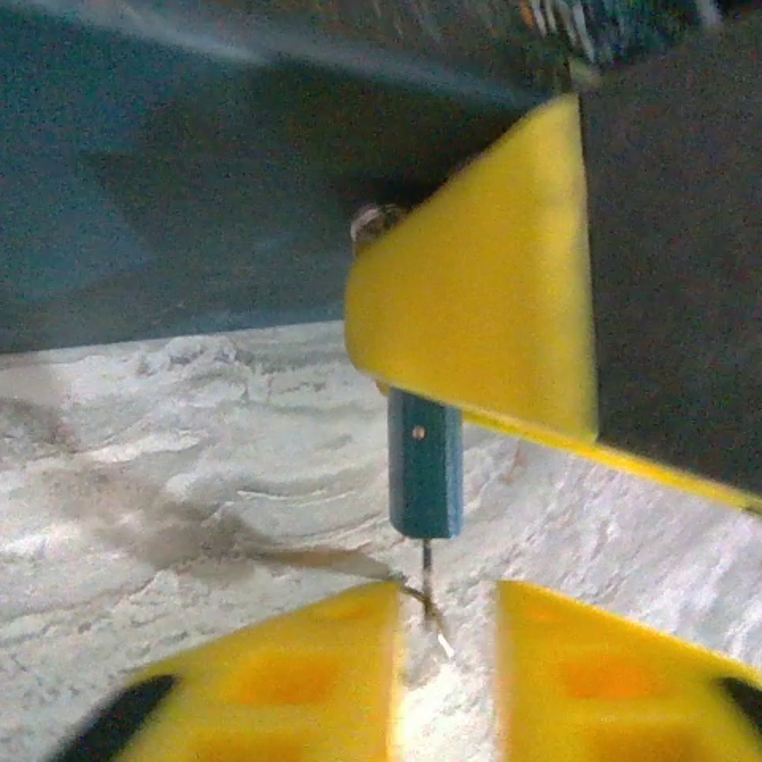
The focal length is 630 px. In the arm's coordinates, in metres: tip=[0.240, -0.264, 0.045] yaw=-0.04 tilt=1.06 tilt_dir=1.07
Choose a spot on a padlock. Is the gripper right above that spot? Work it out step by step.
Padlock: pixel (424, 465)
Going straight down, the gripper lands at: (446, 616)
Error right in the picture: about -0.012 m
Error up in the picture: about 0.018 m
Picture right, in the arm's axes = (cos(yaw), sin(yaw)) = (cos(-0.04), sin(-0.04)) = (0.999, -0.040)
Picture up, in the arm's axes = (-sin(yaw), cos(yaw)) = (0.040, 0.999)
Move = error right * picture right + error up * picture up = -0.012 * (0.999, -0.040) + 0.018 * (0.040, 0.999) = (-0.011, 0.018) m
Target = tip + move = (0.240, -0.264) + (-0.011, 0.018) = (0.229, -0.246) m
Distance to move = sqrt((-0.011)^2 + 0.018^2) = 0.021 m
Lined up (within 0.02 m)? 0.021 >= 0.02, so no
